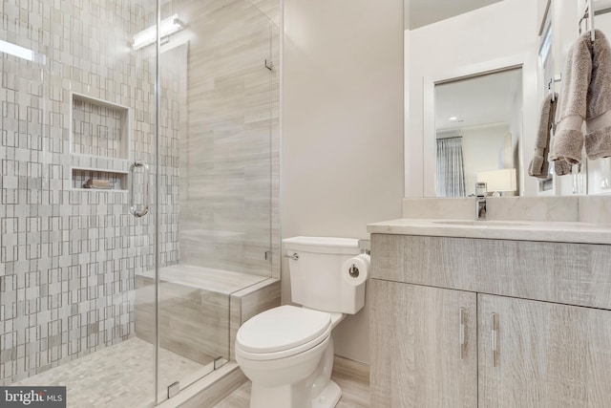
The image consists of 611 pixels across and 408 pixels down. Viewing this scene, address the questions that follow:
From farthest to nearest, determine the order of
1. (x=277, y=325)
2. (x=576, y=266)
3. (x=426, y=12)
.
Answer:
(x=426, y=12) → (x=277, y=325) → (x=576, y=266)

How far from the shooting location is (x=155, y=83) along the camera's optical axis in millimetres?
1753

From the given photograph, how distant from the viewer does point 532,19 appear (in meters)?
1.30

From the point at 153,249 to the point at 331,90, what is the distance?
143cm

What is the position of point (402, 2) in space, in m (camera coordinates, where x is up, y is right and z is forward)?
(1.08, 0.52, 1.56)

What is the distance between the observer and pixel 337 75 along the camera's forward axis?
68.7 inches

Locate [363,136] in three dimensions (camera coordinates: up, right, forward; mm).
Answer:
(390, 333, 1664)

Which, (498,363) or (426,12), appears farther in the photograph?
(426,12)

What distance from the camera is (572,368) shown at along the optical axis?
791 mm

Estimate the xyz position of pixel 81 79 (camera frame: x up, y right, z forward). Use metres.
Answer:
(0.73, -1.32, 1.70)

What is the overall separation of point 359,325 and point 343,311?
0.23 meters

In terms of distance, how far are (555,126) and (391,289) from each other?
96 centimetres

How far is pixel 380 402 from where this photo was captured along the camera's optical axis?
107 centimetres

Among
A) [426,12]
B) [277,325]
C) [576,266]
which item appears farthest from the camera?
[426,12]

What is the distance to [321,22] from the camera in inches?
70.8

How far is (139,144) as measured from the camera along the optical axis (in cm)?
181

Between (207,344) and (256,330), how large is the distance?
637mm

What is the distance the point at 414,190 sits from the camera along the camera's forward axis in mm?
1528

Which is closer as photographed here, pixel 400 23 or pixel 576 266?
pixel 576 266

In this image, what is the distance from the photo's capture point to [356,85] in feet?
5.52

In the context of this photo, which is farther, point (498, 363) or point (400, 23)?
point (400, 23)

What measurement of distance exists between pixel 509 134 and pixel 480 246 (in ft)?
2.50

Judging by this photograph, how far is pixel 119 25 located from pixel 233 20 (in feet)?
2.27
